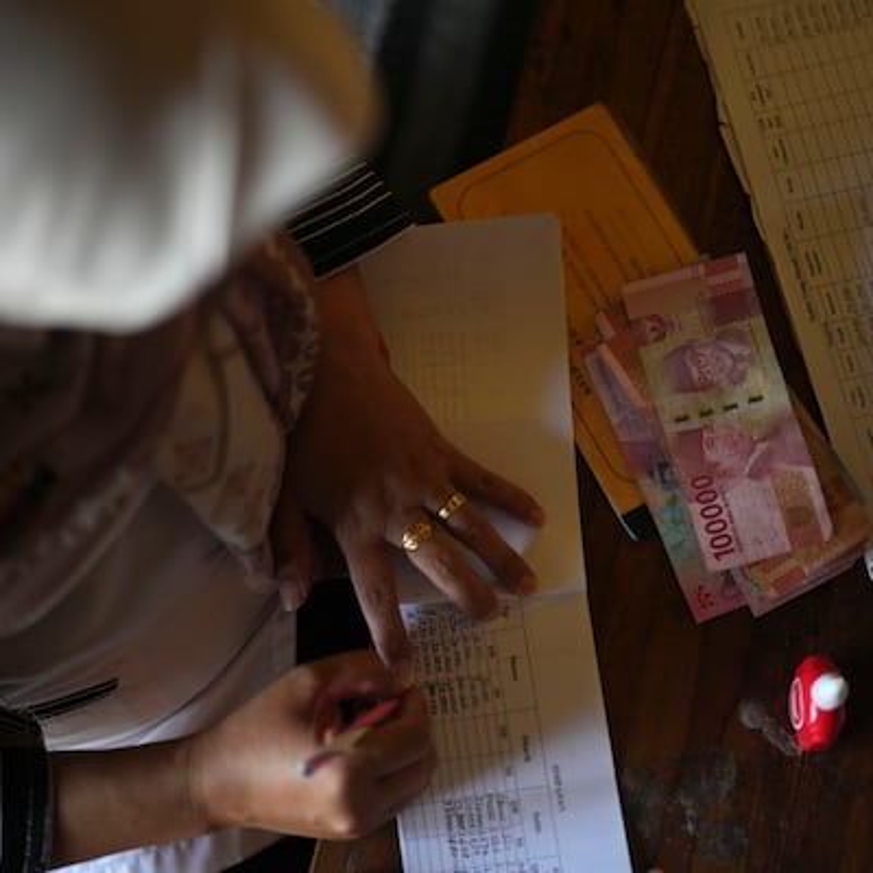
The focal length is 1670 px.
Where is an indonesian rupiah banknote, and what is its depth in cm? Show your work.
Location: (725, 413)
Opposite edges: (679, 271), (773, 555)
Apparent size = √((773 − 679)² + (555 − 271)²) = 299 px
True size ≈ 14.5 cm
Depth = focal length × true size ÷ apparent size = 1670 × 14.5 ÷ 299 = 81.0 cm
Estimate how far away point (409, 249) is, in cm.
83.0
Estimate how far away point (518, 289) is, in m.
0.829
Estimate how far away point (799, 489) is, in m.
0.794
